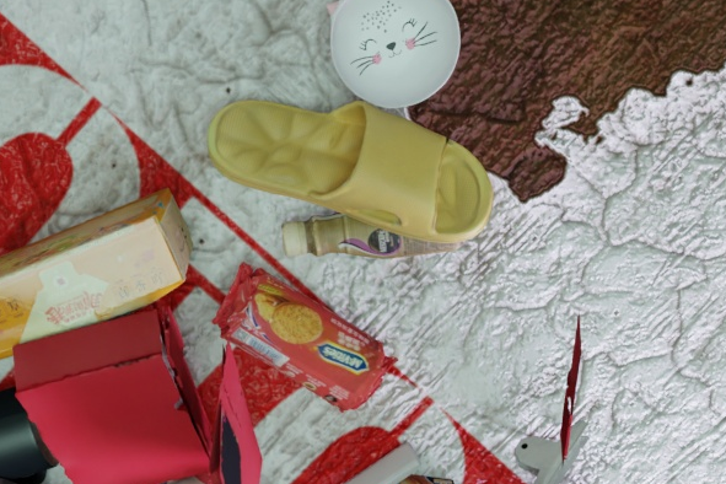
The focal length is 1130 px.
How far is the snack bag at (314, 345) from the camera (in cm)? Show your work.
Edge pixels: (227, 295), (380, 384)
Physical size: about 16.8 cm
Size in pixels = sqrt((380 - 227)^2 + (384 - 295)^2) = 177 px
Distance from the camera = focal length * physical size / size in pixels = 1130 * 16.8 / 177 = 107.3 cm
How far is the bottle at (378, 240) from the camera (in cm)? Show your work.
Edge pixels: (283, 242), (459, 244)
Physical size: about 16.4 cm
Size in pixels = sqrt((459 - 283)^2 + (244 - 242)^2) = 176 px
Distance from the camera = focal length * physical size / size in pixels = 1130 * 16.4 / 176 = 105.3 cm
